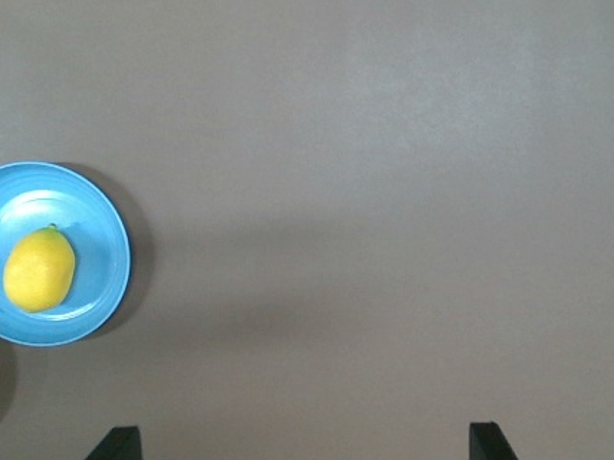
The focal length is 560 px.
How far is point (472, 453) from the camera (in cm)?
14.7
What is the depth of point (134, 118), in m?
0.589
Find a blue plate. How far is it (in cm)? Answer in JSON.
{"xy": [16, 199], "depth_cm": 58.8}
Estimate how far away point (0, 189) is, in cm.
58.0
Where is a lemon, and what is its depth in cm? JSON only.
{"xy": [39, 270], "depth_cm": 54.6}
